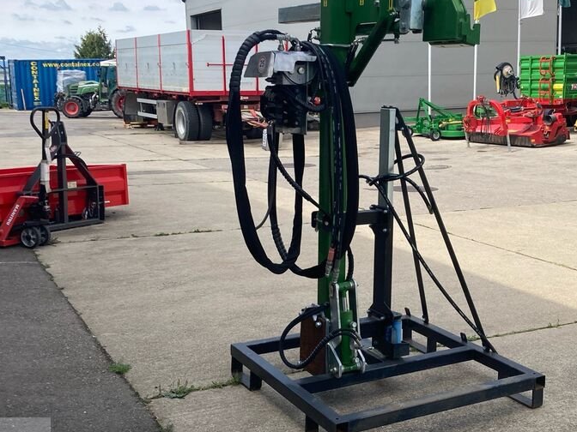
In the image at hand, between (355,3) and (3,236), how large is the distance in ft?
16.3

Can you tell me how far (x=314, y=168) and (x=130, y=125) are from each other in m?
13.2

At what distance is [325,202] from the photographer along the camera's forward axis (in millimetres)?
3909

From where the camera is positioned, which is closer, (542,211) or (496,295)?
(496,295)

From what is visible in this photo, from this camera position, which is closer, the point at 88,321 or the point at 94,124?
the point at 88,321

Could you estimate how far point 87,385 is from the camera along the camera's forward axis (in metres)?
4.28

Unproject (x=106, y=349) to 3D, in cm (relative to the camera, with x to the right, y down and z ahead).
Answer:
(-105, 77, 484)

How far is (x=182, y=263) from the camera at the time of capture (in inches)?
276

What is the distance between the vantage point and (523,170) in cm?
1322

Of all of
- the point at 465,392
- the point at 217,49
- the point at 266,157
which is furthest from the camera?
the point at 217,49

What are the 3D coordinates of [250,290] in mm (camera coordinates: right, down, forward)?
(-277, 547, 6067)

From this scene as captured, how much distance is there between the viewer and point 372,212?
159 inches

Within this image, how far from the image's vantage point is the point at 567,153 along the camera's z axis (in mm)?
15428

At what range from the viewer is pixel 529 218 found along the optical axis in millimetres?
8834

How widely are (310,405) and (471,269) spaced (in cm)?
336

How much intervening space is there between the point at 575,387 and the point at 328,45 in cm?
212

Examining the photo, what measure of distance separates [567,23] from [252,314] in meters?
34.2

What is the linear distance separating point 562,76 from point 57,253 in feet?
49.0

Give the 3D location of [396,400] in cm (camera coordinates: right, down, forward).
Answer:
(53, 92, 402)

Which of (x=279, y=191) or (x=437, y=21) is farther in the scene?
(x=279, y=191)

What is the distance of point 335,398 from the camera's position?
4073 mm

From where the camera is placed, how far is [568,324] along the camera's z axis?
505cm

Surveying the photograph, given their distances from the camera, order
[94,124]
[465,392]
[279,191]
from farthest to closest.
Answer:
[94,124] > [279,191] > [465,392]
